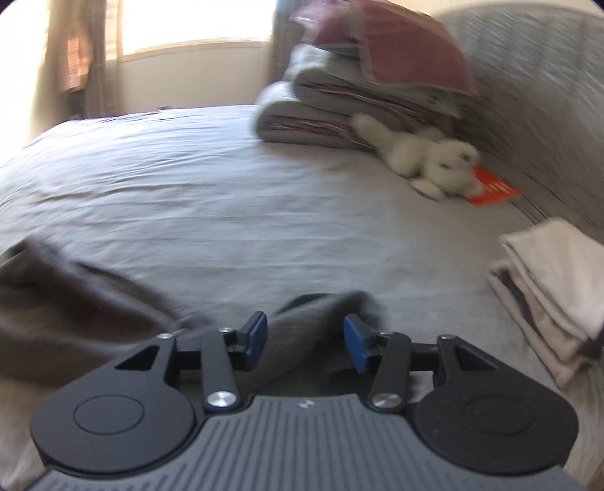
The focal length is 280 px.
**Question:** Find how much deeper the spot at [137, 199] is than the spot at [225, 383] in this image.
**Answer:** about 0.376 m

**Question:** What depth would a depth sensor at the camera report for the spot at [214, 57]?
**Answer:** about 1.965 m

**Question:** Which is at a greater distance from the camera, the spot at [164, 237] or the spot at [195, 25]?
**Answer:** the spot at [195, 25]

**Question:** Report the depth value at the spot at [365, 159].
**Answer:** about 0.665 m

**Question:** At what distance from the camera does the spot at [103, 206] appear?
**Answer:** about 0.418 m

